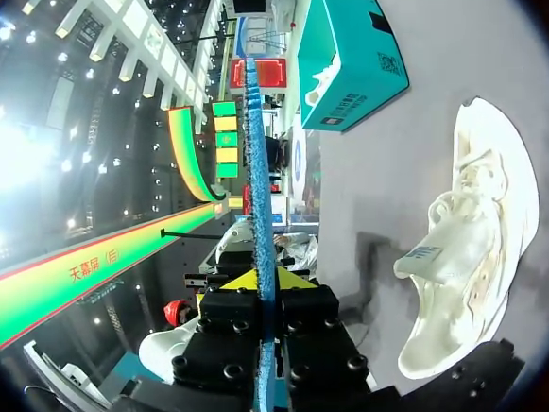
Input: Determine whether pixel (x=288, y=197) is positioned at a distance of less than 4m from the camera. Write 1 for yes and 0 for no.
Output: 0
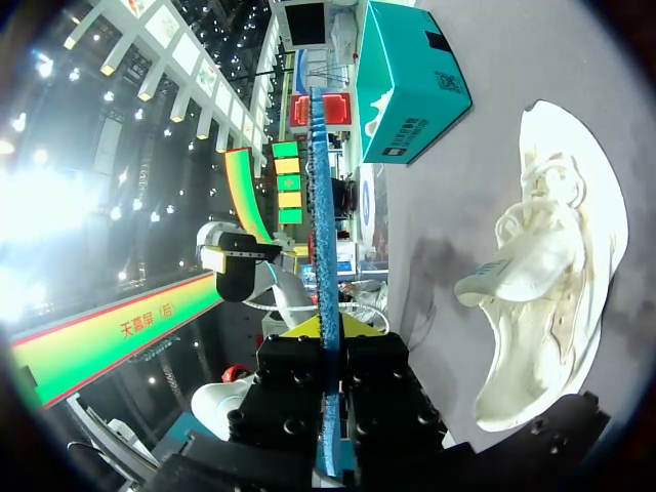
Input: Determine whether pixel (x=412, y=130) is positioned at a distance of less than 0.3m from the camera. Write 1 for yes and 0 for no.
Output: 0
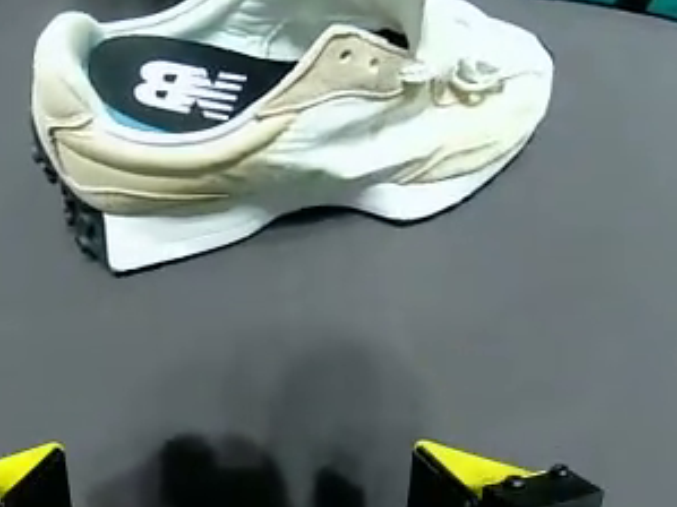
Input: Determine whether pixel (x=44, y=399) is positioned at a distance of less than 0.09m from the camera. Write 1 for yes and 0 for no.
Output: 0
